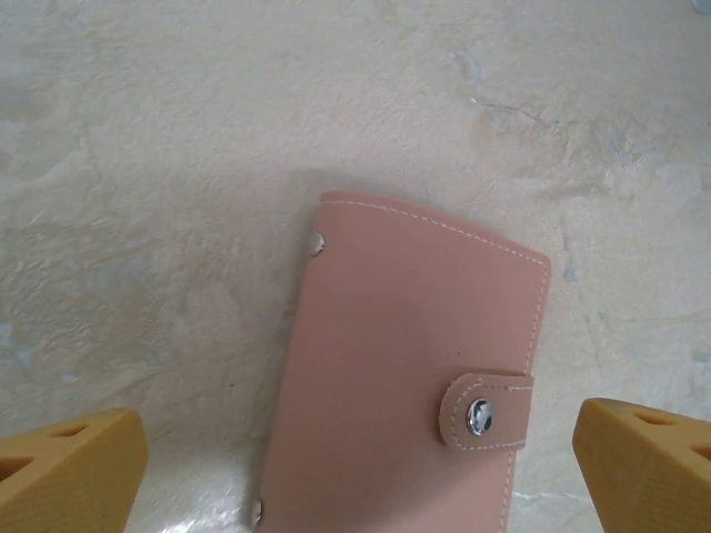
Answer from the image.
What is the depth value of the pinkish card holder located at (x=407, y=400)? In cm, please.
roughly 11.6 cm
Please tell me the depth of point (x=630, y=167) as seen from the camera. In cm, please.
roughly 18.2 cm
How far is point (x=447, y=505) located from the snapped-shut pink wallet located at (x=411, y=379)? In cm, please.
roughly 3.8 cm
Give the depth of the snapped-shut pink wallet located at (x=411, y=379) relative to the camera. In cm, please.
roughly 11.7 cm
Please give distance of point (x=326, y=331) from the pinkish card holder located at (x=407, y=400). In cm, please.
roughly 2.9 cm
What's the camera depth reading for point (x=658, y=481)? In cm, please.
roughly 7.0 cm
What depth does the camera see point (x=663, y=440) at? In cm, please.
roughly 7.1 cm
